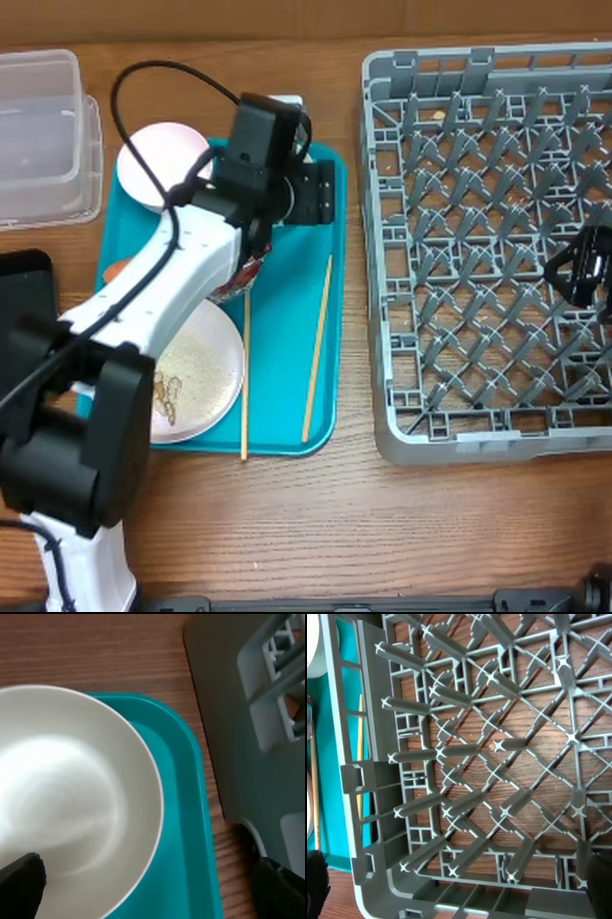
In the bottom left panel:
The approach-axis offset between the TCP and the white bowl at <28, 795> is 6.3 centimetres.
Horizontally, the white bowl at <28, 795> is offset from the gripper to the left.
